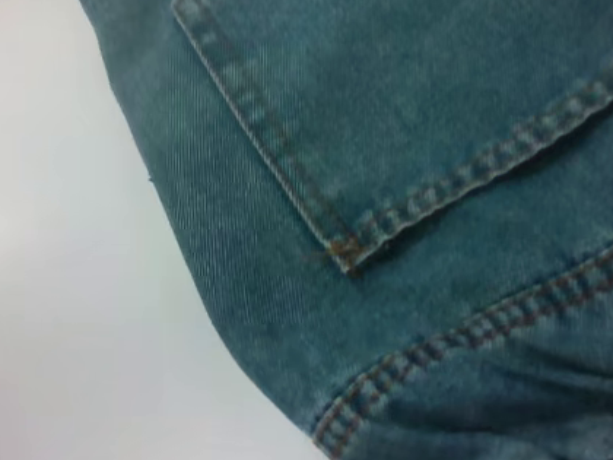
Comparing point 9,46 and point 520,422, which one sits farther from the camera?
point 9,46

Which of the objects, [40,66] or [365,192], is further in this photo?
[40,66]

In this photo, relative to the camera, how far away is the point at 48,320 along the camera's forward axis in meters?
0.29

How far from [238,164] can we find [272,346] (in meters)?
0.06

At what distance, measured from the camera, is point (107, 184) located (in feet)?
0.98

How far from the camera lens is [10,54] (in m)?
0.33

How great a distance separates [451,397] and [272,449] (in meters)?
0.06

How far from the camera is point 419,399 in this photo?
0.773 feet

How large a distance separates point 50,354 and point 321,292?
3.77 inches

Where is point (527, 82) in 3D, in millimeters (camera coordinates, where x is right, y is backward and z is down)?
(64, -254, -43)

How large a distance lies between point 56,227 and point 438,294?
0.14m

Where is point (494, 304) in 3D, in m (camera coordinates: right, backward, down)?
(0.051, -0.240, 0.020)

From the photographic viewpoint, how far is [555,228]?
24.1cm

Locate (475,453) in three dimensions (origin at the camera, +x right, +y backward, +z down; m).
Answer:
(0.044, -0.234, 0.059)

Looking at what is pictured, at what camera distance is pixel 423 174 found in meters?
0.26

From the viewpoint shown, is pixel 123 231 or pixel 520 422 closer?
pixel 520 422

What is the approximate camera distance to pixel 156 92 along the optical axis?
294 mm

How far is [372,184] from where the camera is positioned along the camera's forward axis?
0.26 m

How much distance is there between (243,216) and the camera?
27.0 centimetres

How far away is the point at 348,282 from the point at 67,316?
9.7 cm

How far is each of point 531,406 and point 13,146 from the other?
0.655 ft
